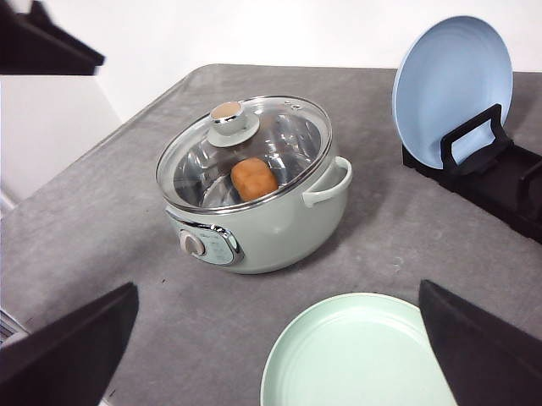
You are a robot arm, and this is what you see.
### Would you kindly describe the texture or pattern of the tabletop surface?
Mottled grey, stone-like

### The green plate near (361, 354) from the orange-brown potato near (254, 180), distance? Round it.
That's roughly 10 inches.

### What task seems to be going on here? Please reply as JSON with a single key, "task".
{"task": "handling kitchen items, possibly moving food between a lidded pot and a plate"}

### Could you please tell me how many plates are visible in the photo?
There are two plates visible.

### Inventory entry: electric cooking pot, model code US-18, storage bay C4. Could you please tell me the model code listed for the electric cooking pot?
US-18

